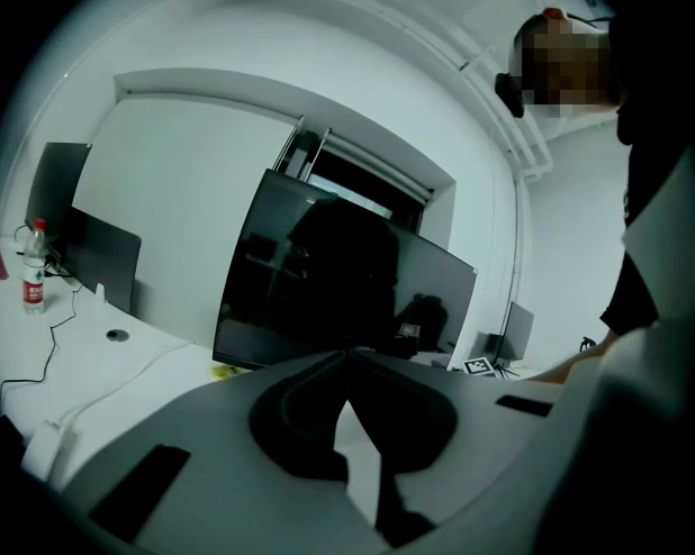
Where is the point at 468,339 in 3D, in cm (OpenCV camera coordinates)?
(76.8, 40.3, 91.5)

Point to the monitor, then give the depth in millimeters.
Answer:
(326,281), 309 millimeters

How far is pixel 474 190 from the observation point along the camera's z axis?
859 millimetres

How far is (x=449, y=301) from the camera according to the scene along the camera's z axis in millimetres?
423

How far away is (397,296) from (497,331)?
1425 millimetres

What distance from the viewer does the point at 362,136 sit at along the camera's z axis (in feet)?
2.221

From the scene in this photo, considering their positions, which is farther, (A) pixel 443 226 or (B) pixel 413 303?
(A) pixel 443 226

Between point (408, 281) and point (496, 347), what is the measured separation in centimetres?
95.8

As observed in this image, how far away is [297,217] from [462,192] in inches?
39.23

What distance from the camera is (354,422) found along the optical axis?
0.328m

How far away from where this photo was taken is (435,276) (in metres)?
0.396

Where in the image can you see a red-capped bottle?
(34,283)

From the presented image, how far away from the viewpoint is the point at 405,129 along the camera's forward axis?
63.9 cm

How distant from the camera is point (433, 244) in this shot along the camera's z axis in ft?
1.262

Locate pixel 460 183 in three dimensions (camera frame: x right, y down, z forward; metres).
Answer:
(0.657, -0.541, 0.795)

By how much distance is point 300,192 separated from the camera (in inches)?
10.92

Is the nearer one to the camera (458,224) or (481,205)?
(458,224)

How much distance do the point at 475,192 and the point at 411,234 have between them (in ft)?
3.140

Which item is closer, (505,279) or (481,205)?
(481,205)
